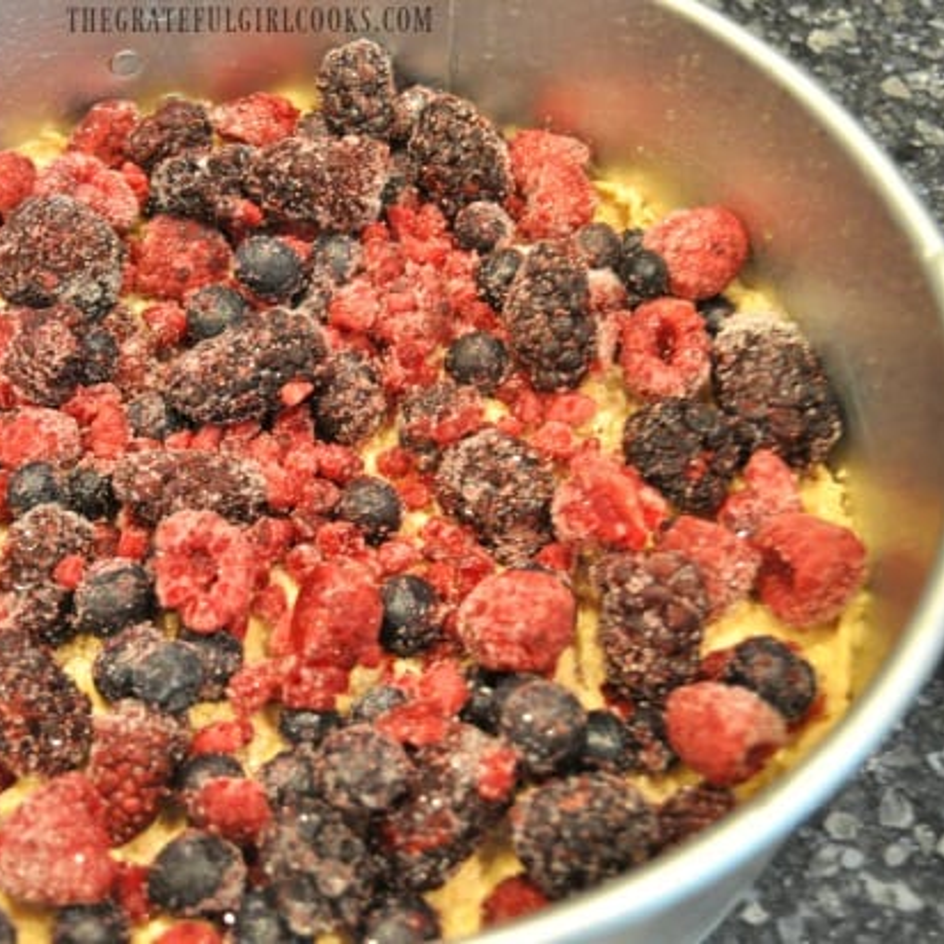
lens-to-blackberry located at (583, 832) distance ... 369 millimeters
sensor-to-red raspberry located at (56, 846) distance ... 374 millimeters
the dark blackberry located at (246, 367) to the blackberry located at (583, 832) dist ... 114 millimeters
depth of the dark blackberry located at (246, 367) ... 427 millimeters
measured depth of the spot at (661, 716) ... 396 millimeters
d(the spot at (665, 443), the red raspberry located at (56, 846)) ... 140 millimeters
